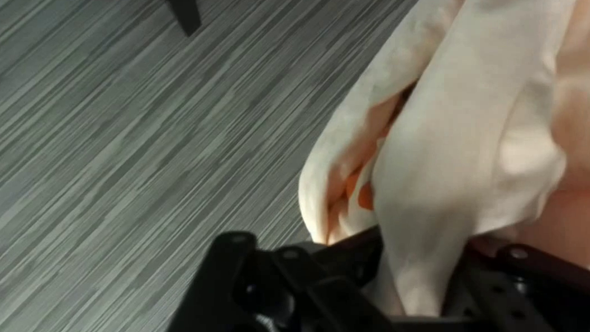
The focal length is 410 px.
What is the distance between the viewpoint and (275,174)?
45.1cm

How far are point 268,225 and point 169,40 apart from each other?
22.0 cm

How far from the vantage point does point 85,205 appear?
409 mm

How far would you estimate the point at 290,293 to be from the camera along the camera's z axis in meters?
0.102

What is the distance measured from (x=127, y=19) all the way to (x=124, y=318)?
298 mm

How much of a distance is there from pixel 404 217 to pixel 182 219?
34.0 cm

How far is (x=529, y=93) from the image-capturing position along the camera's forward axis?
0.375 ft

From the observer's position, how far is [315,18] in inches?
18.60

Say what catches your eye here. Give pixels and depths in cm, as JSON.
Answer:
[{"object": "cloth", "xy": [448, 151], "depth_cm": 11.7}, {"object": "wood-grain wall", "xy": [101, 162], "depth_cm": 41.4}]

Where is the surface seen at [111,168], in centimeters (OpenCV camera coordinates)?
(-18.0, 0.3, 41.6)

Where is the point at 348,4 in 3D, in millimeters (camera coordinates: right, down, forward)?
(64, -192, 484)

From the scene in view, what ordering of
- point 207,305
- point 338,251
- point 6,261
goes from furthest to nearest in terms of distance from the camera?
point 6,261, point 338,251, point 207,305

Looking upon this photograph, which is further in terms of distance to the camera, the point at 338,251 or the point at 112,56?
the point at 112,56

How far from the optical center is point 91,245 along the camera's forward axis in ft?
1.337

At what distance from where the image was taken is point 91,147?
1.359 feet

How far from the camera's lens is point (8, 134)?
0.403m

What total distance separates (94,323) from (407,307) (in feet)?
1.230

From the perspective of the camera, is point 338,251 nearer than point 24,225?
Yes
